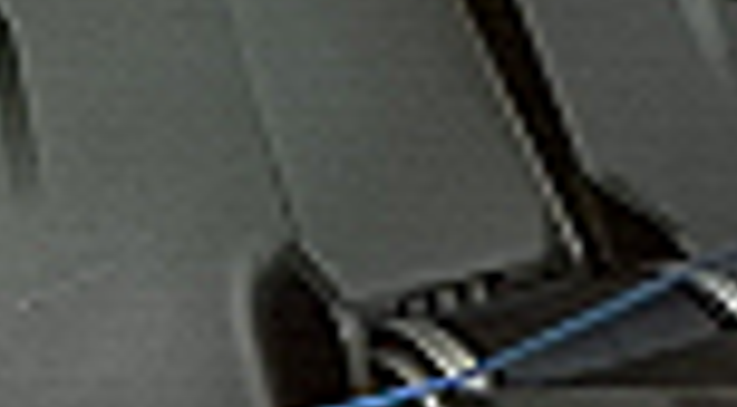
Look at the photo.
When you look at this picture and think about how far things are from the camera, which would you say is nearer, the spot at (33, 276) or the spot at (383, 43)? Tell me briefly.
the spot at (33, 276)

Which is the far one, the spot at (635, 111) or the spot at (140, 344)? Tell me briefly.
Probably the spot at (635, 111).

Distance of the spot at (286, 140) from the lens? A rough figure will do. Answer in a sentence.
The depth is 51 cm.

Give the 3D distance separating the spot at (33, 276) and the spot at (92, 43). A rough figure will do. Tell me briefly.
Around 13 cm, point to point.

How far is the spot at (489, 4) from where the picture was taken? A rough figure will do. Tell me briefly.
Around 59 cm.

